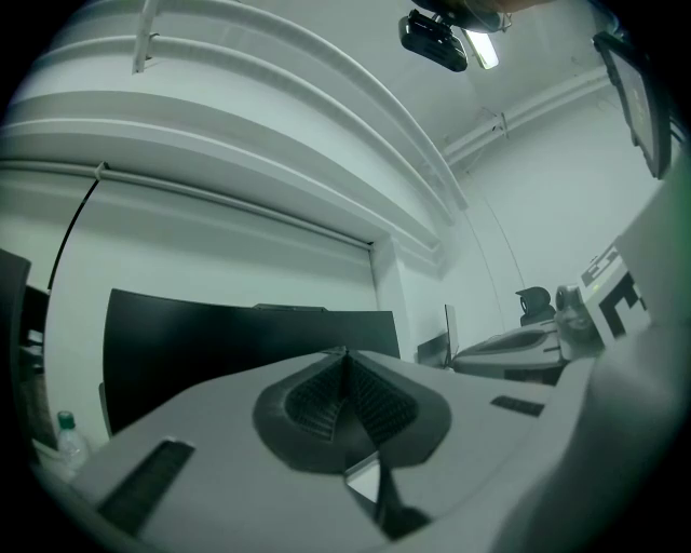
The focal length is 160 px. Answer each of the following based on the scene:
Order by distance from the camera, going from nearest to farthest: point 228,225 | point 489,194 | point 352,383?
point 352,383
point 228,225
point 489,194

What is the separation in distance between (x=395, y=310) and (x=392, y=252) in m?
0.40

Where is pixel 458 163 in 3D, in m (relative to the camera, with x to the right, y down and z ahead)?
(1.454, -1.432, 1.614)

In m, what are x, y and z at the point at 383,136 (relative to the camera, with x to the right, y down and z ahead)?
(0.408, -1.474, 1.413)

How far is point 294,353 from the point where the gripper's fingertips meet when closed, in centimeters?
15.0

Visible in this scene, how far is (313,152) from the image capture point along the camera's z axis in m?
0.71

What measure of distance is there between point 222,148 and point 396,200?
45.34 inches

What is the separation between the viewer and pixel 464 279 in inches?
59.79

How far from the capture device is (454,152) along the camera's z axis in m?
1.43

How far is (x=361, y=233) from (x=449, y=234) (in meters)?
1.28

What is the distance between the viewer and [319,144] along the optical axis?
0.74 m

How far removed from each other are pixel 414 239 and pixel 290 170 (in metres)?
1.19

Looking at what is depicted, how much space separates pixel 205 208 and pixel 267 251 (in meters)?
0.35

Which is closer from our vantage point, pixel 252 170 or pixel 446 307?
pixel 252 170

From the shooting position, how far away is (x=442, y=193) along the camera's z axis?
182.8cm

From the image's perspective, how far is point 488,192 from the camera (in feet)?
4.74

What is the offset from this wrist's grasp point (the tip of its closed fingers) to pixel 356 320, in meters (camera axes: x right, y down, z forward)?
(0.015, 0.039, 0.210)

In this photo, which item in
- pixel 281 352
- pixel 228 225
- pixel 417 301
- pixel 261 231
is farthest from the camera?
pixel 417 301

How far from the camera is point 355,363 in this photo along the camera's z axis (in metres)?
0.09

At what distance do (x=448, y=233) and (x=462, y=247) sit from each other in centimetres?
24.4

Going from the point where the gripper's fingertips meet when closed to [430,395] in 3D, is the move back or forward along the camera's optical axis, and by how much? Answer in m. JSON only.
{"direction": "back", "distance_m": 0.058}

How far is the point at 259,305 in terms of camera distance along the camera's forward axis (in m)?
0.22

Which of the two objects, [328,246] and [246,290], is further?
[328,246]

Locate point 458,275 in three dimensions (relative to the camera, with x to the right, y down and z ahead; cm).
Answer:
(122.9, 1.8, 157.3)

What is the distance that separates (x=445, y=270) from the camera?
1.68 m

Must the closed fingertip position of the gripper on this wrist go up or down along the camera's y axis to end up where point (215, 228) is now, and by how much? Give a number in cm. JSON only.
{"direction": "up", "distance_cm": 25.1}
